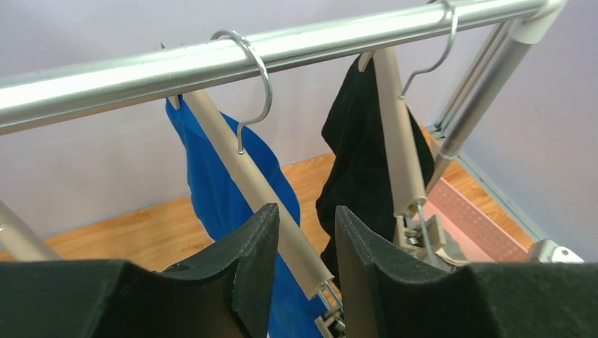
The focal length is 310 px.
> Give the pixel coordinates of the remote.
Not found
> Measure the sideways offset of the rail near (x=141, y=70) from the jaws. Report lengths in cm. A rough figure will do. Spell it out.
Left by seven centimetres
